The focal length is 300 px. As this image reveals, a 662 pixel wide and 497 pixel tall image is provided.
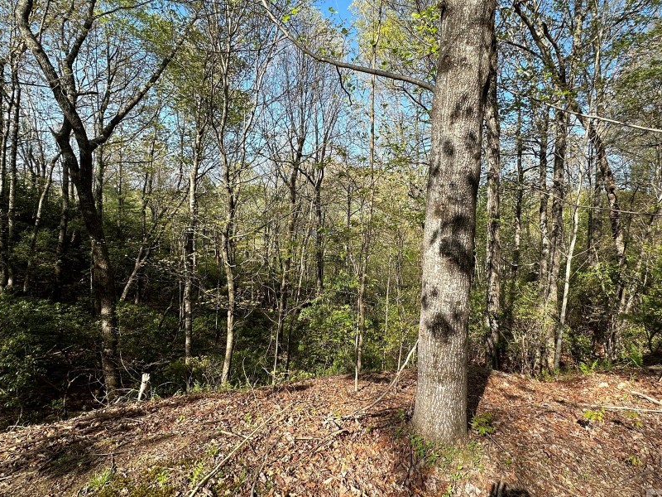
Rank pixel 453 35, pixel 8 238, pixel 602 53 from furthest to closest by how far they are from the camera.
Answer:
pixel 8 238
pixel 602 53
pixel 453 35

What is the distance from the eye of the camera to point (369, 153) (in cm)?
564

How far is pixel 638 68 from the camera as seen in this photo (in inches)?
221

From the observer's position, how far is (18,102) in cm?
1098

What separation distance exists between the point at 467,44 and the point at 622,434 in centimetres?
371

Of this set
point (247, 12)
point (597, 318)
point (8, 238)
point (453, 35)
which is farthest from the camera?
point (8, 238)

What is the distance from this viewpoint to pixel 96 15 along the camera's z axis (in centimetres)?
571

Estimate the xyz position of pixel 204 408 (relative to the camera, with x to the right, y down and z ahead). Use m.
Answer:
(-1.45, 1.88, 3.70)

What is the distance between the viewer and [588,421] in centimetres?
280

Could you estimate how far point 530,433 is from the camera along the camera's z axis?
8.67 ft

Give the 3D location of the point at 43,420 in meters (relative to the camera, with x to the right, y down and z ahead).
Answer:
(-5.53, 3.35, 6.45)

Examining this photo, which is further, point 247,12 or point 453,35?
point 247,12

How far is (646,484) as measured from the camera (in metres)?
2.09

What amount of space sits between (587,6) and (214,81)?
7.72m

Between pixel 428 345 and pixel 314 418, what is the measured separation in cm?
152

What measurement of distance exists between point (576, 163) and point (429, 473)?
5.80 meters

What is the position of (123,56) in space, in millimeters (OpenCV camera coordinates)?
(-6174, -5789, 9785)

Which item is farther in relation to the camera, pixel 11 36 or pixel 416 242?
pixel 416 242

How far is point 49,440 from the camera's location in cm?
298

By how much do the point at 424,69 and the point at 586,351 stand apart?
902 cm

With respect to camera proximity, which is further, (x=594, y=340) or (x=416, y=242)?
(x=416, y=242)

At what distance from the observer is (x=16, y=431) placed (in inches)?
129

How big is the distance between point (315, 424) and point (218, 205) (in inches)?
485
